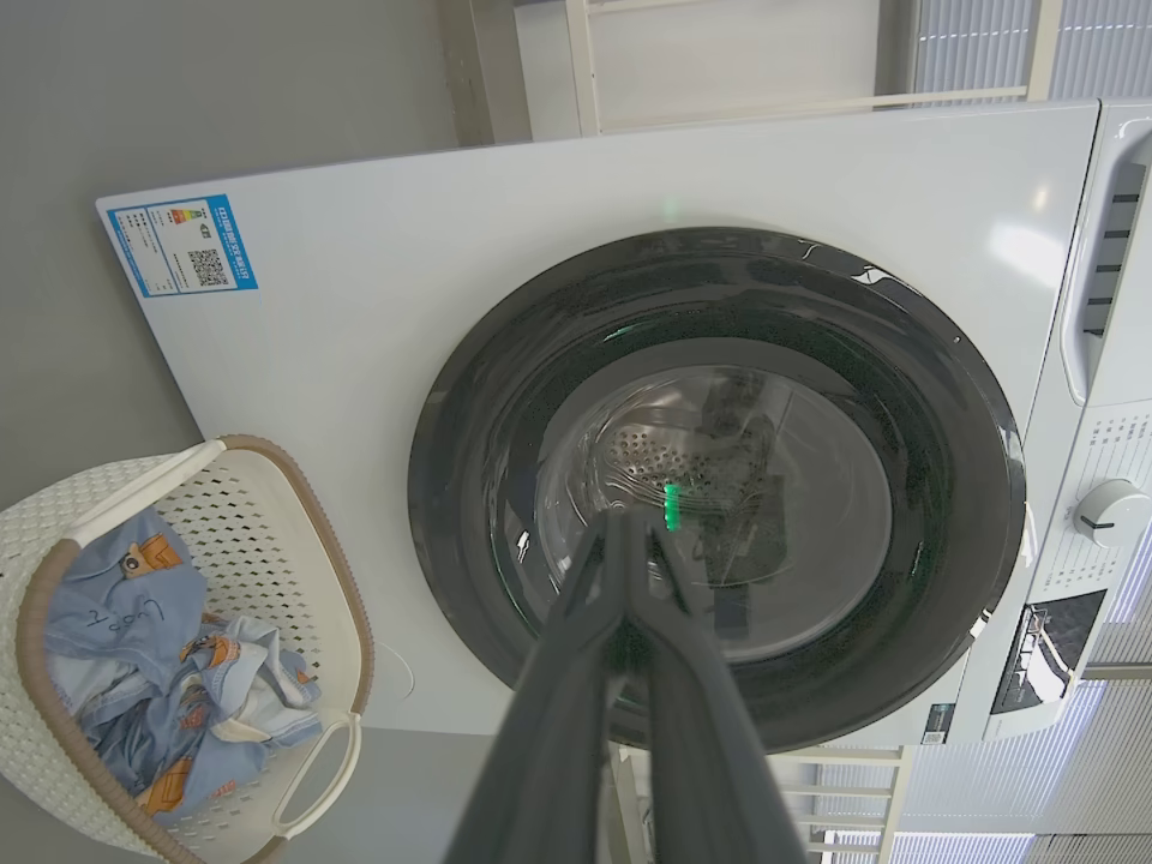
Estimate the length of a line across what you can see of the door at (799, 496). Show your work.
Actual size ≈ 43.6 cm
Endpoints: (424, 405), (1013, 549)
Size in the image = √((1013 - 424)² + (549 - 405)²) = 606 px
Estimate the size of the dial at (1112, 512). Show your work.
Actual size ≈ 5.1 cm
Endpoints: (1093, 540), (1133, 484)
Size in the image = √((1133 - 1093)² + (540 - 484)²) = 69 px
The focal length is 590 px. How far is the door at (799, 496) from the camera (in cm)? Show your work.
Distance from the camera = focal length × actual size / size in the image = 590 × 43.6 / 606 = 42.4 cm
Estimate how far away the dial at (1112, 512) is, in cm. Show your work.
Distance from the camera = focal length × actual size / size in the image = 590 × 5.1 / 69 = 43.6 cm
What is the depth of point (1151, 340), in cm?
38.4
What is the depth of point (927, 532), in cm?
44.8
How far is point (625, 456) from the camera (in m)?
0.505
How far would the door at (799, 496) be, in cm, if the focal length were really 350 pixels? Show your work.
Distance from the camera = focal length × actual size / size in the image = 350 × 43.6 / 606 = 25.2 cm
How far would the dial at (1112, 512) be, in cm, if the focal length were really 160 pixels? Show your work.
Distance from the camera = focal length × actual size / size in the image = 160 × 5.1 / 69 = 11.8 cm
